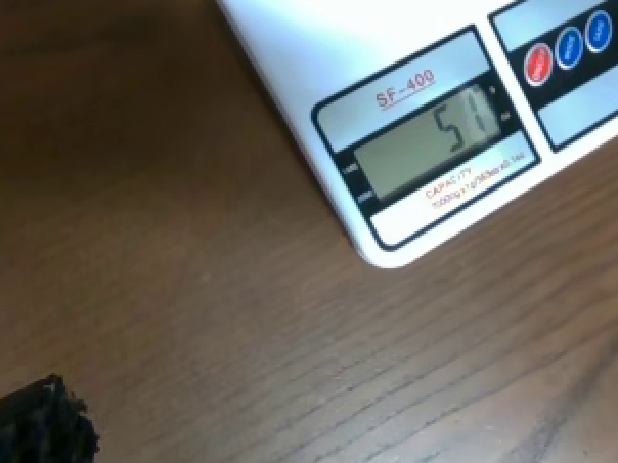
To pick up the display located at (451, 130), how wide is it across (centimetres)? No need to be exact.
2
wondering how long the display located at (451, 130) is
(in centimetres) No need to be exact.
5
